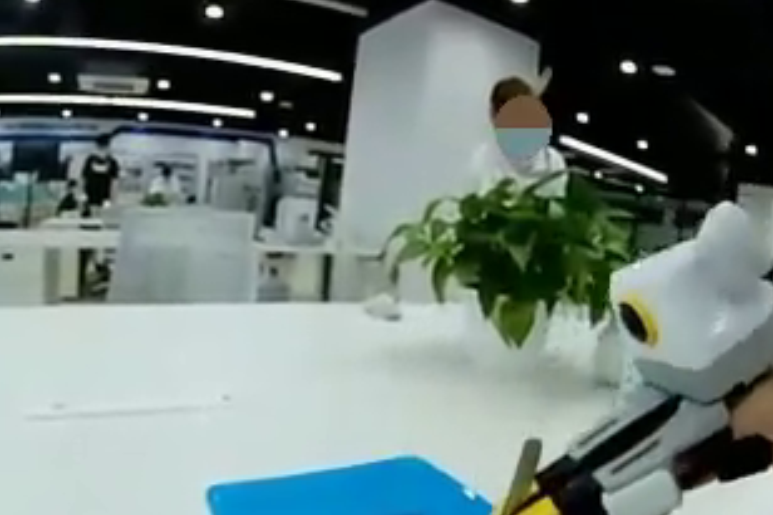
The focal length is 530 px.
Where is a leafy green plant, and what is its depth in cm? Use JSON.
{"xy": [528, 249], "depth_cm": 70.6}
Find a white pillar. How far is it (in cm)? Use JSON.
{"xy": [432, 61], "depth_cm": 312.4}
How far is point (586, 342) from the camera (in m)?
1.159
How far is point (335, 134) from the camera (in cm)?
499.1
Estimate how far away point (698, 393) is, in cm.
20.2
